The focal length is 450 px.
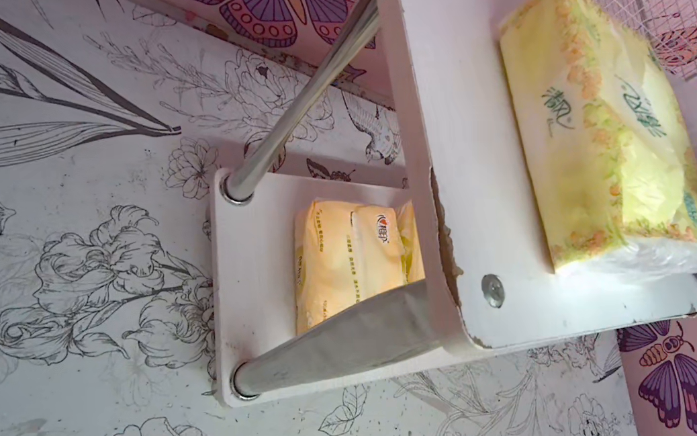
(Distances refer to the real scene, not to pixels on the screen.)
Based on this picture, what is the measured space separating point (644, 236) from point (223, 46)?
0.52 m

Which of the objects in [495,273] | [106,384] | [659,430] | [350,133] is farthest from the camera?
[659,430]

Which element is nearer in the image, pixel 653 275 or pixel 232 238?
pixel 653 275

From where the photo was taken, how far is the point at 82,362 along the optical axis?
40.6cm

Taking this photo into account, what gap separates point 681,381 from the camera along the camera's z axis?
68.8 cm

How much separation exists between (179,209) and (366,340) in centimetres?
31.3

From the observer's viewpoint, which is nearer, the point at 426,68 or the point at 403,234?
the point at 426,68

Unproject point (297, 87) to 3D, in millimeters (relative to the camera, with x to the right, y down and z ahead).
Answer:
(-59, -156, 600)

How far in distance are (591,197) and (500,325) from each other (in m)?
0.06

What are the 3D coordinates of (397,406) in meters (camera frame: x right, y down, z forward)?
(0.060, 0.201, 0.515)

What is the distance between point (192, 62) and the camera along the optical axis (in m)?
0.54

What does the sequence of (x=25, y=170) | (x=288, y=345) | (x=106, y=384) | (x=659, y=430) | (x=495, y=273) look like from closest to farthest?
1. (x=495, y=273)
2. (x=288, y=345)
3. (x=106, y=384)
4. (x=25, y=170)
5. (x=659, y=430)

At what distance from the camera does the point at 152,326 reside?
0.44 metres

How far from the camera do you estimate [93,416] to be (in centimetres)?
39.6

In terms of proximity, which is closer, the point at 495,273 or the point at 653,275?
the point at 495,273

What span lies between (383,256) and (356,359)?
0.20 meters

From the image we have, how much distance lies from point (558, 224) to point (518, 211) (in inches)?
0.77

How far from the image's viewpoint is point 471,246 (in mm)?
165

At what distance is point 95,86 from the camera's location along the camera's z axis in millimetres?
486

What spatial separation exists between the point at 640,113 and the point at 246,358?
0.34 metres

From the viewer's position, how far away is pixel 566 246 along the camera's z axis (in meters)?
0.18

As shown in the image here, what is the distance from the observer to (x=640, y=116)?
0.18 meters

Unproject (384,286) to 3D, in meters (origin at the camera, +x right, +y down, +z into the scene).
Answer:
(0.037, 0.060, 0.426)
